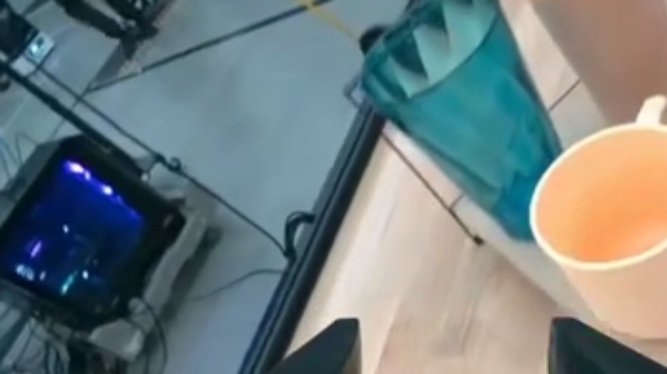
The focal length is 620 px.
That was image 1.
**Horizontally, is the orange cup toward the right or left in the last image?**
right

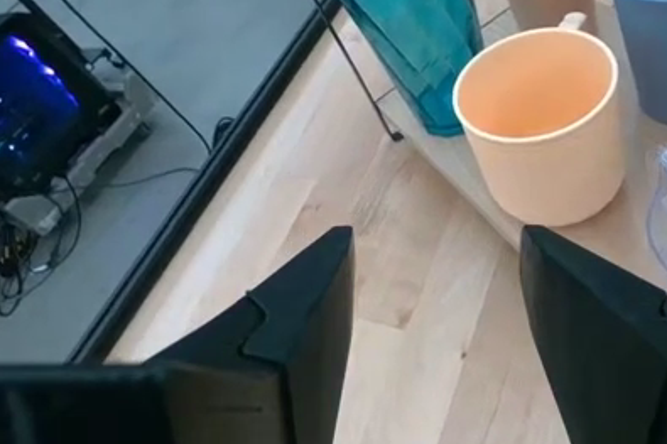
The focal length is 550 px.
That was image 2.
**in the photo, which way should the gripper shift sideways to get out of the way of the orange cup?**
left

